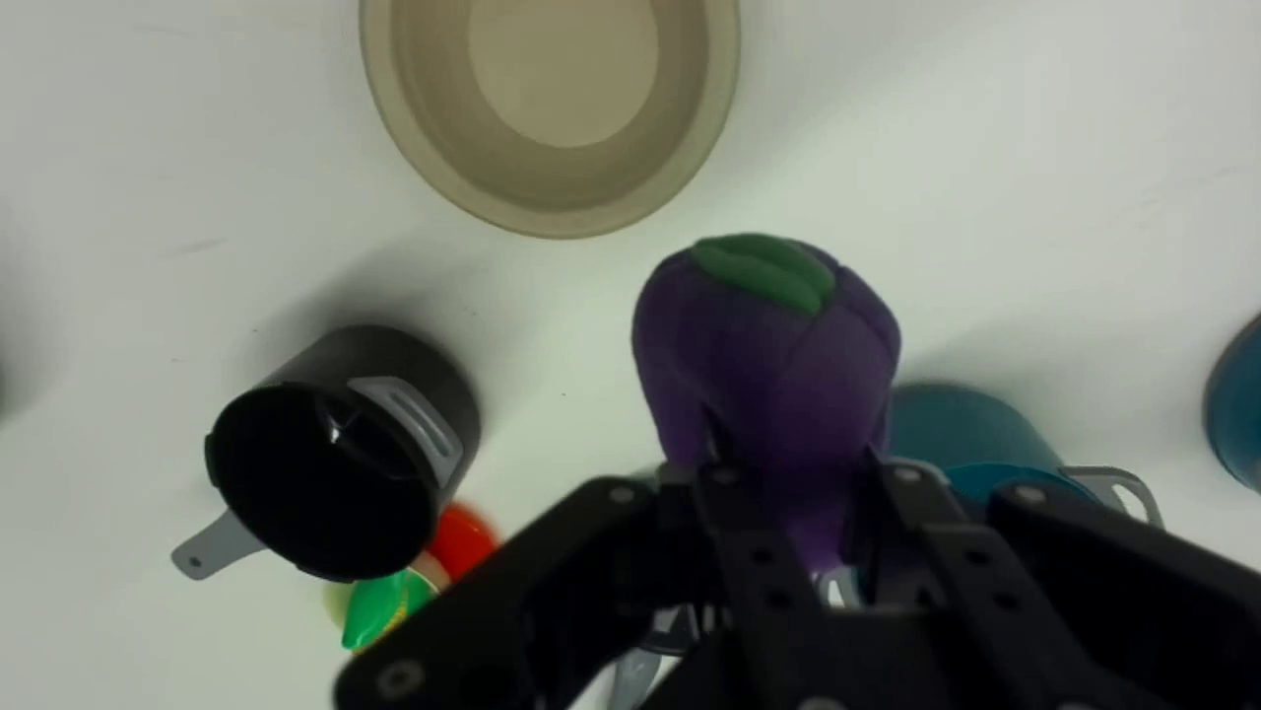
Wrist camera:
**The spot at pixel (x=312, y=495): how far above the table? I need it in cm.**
Approx. 5.2 cm

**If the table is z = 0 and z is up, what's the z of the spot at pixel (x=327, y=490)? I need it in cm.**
Approx. 4.5 cm

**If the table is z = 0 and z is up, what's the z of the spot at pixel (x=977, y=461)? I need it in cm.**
Approx. 7.3 cm

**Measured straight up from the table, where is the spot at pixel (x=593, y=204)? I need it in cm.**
Approx. 3.4 cm

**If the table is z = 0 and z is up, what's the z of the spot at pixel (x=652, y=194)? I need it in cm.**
Approx. 3.7 cm

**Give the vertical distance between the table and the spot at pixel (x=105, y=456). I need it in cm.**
Approx. 0.0 cm

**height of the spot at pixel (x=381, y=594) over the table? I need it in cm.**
Approx. 5.1 cm

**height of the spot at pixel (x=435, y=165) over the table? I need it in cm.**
Approx. 3.5 cm

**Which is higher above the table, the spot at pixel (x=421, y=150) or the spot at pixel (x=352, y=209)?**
The spot at pixel (x=421, y=150)

